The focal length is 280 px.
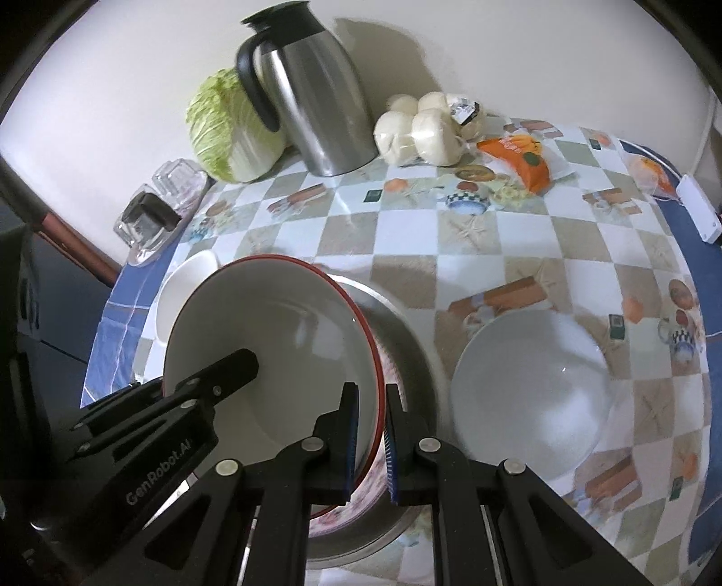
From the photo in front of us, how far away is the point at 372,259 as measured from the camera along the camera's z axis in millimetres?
279

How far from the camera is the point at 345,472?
2.72 inches

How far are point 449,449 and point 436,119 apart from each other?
335 millimetres

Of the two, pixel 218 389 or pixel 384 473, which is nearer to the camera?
pixel 218 389

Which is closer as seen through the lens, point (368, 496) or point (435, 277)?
point (368, 496)

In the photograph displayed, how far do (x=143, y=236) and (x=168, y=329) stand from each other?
325 millimetres

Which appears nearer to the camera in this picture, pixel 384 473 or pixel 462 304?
pixel 384 473

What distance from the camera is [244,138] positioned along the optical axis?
0.324 meters

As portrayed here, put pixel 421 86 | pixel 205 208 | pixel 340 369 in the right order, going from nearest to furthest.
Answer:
1. pixel 340 369
2. pixel 421 86
3. pixel 205 208

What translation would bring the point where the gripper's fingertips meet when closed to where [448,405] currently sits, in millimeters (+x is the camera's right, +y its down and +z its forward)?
(49, 16, 28)

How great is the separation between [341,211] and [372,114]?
18.3 cm

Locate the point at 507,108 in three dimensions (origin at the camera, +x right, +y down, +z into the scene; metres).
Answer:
(0.235, -0.346, 0.314)

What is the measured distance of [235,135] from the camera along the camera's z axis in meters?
0.312

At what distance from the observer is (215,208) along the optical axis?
1.389ft

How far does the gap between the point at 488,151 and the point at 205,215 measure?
47.3cm

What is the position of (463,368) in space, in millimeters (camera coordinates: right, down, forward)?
(61, 32, 164)

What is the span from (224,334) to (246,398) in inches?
1.58

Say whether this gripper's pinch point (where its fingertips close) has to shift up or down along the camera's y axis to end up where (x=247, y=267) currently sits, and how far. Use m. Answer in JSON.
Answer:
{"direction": "up", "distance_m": 0.061}

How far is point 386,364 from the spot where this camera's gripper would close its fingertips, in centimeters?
5.3

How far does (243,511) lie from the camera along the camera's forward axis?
2.30 inches

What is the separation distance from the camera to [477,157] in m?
0.307

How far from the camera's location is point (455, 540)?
4.2 centimetres

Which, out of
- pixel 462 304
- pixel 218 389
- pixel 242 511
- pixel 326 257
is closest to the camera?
pixel 242 511

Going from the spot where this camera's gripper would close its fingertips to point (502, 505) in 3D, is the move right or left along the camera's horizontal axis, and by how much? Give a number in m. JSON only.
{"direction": "right", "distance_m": 0.037}

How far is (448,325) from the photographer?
0.755ft

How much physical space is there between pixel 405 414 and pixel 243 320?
0.101 m

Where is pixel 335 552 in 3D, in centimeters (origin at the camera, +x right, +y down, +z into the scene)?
(-1.9, 14.9, 12.8)
